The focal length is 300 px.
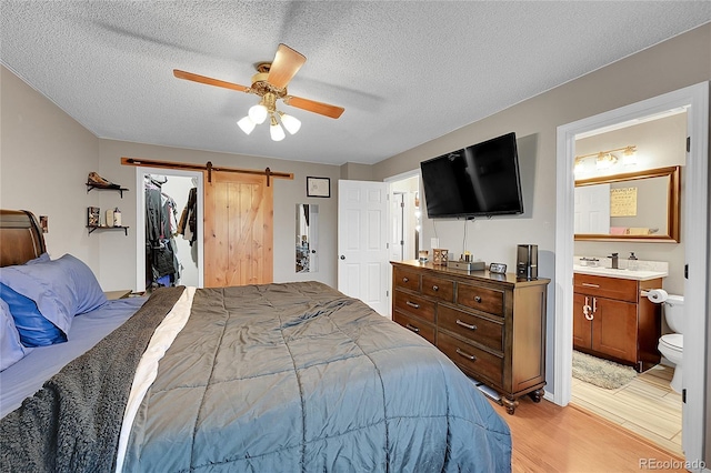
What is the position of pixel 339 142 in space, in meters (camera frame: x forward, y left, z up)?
(3.75, 0.20, 1.19)

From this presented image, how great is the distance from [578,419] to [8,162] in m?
4.40

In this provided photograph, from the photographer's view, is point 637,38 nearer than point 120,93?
Yes

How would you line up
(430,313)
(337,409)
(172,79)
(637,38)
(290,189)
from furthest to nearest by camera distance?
(290,189) > (430,313) > (172,79) > (637,38) > (337,409)

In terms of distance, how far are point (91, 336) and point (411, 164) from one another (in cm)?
364

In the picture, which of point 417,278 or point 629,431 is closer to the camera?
point 629,431

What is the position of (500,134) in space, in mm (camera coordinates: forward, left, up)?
(2775, -1364, 956)

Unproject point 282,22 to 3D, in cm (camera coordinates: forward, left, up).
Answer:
(159, 39, 115)

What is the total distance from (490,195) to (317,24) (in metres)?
1.99

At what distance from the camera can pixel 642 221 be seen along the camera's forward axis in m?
3.12

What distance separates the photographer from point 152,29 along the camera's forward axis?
166cm

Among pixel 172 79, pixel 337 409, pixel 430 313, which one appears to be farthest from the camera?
pixel 430 313

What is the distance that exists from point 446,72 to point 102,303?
2.86m

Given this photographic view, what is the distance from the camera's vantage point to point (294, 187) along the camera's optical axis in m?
4.63

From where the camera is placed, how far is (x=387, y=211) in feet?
15.3

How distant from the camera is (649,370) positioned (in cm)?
281

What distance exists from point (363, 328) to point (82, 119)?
11.5 ft

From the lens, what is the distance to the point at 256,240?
4.39m

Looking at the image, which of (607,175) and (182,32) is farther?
(607,175)

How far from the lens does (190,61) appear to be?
77.5 inches

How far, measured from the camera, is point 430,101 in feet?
8.45

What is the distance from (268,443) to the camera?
3.02 feet

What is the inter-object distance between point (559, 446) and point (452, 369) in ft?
4.20
